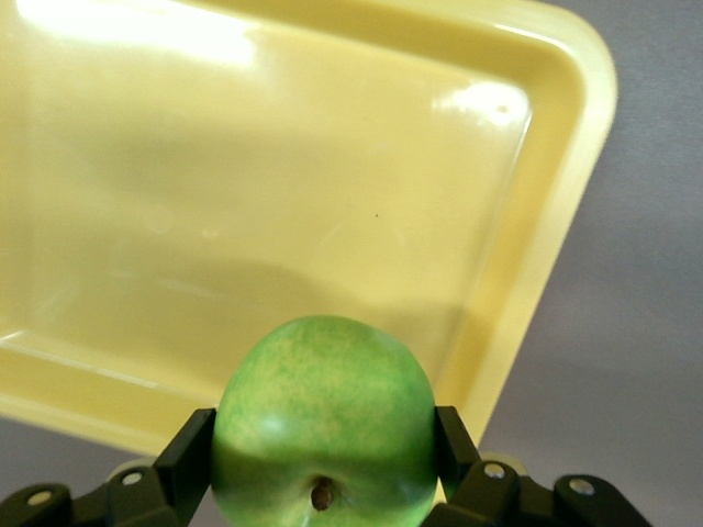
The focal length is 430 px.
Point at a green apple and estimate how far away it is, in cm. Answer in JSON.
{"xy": [324, 422], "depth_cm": 12.7}
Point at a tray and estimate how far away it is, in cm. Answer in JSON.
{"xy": [330, 176], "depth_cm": 21.1}
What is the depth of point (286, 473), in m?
0.126
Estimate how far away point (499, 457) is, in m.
0.110
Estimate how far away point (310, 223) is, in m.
0.219
